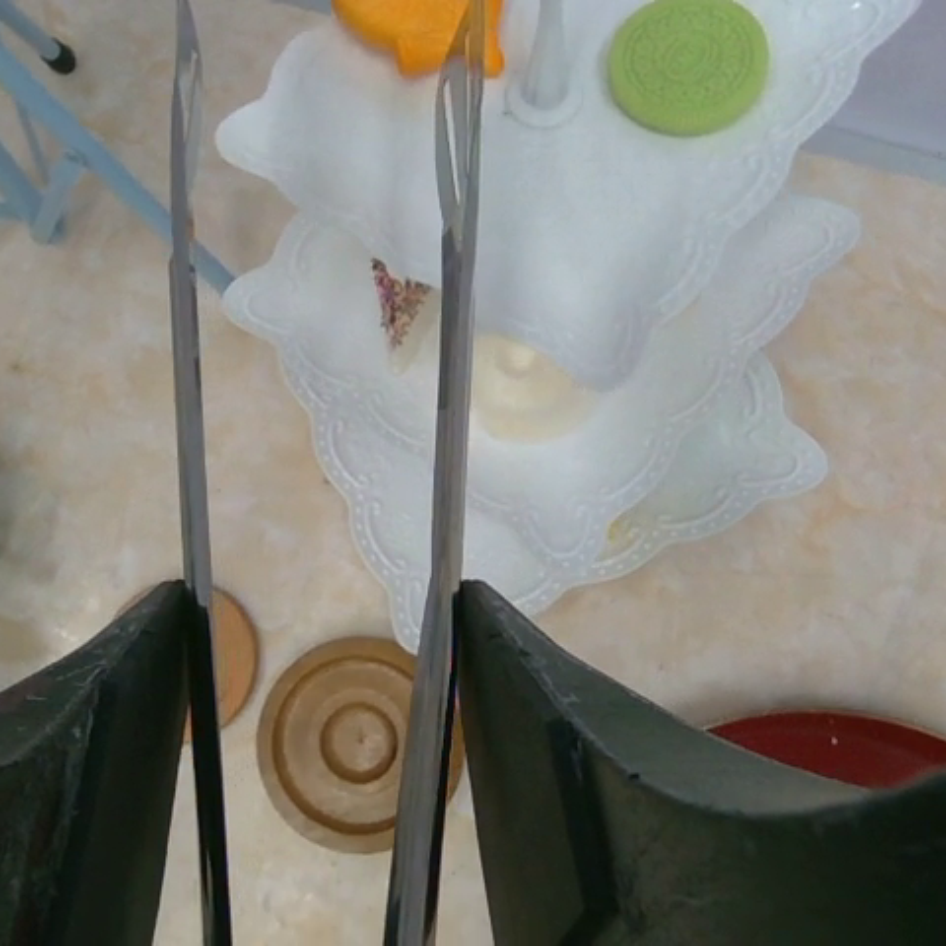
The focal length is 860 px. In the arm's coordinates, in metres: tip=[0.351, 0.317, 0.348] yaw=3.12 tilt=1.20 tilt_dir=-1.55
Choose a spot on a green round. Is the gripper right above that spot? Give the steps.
Green round: pixel (692, 48)
Where the gripper would land: (401, 711)
Gap right in the picture ≈ 0.098 m
Gap up in the picture ≈ 0.165 m
Picture right, in the arm's axes = (cos(yaw), sin(yaw)) = (cos(3.12), sin(3.12)) = (-1.000, 0.022)
Picture up, in the arm's axes = (-sin(yaw), cos(yaw)) = (-0.022, -1.000)
Move = gap right * picture right + gap up * picture up = 0.098 * (-1.000, 0.022) + 0.165 * (-0.022, -1.000) = (-0.102, -0.163) m
New position = tip + move = (0.351, 0.317) + (-0.102, -0.163) = (0.249, 0.154) m
Distance to move = sqrt((-0.102)^2 + (-0.163)^2) = 0.192 m
Lined up (within 0.02 m)? 0.192 >= 0.02, so no
